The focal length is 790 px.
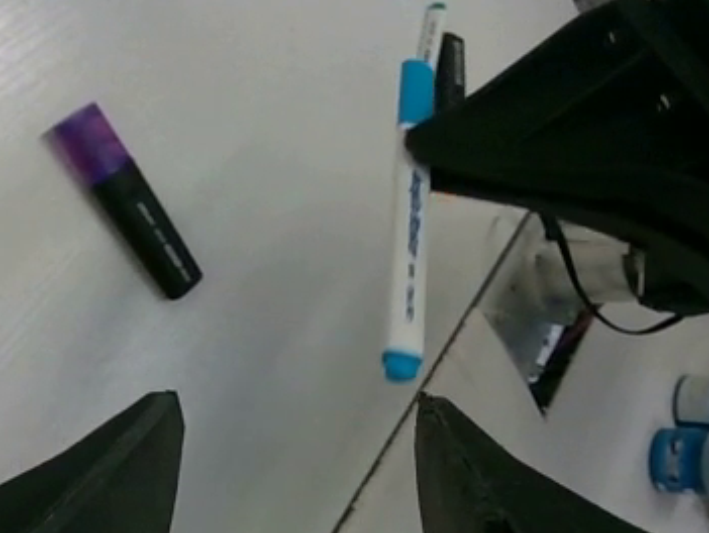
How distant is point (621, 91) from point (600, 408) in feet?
1.665

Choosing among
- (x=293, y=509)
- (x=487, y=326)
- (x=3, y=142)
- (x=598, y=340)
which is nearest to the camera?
(x=3, y=142)

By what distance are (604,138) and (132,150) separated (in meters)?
0.248

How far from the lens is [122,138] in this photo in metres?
0.404

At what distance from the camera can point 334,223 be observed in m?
0.502

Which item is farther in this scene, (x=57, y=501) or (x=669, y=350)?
(x=669, y=350)

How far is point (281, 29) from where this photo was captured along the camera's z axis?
19.06 inches

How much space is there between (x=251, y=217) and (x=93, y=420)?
5.77 inches

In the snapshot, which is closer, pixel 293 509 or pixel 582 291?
pixel 293 509

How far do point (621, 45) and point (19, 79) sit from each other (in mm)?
266

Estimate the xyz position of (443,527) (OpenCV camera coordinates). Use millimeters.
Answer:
(12, 36, 109)

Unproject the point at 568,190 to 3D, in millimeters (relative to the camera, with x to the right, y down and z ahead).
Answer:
(69, -24, 260)

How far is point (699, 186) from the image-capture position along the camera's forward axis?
0.239 m

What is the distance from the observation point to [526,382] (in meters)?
0.628

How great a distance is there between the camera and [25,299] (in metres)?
0.360

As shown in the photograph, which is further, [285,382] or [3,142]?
[285,382]

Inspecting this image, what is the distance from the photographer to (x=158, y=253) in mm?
400

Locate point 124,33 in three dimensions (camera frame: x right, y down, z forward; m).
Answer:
(-0.118, -0.120, 0.409)

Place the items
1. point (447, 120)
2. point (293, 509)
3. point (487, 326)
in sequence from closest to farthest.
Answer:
point (447, 120) → point (293, 509) → point (487, 326)

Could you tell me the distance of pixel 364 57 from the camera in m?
0.534

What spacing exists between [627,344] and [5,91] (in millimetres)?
588

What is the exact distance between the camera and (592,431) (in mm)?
696

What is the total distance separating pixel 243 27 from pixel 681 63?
285mm
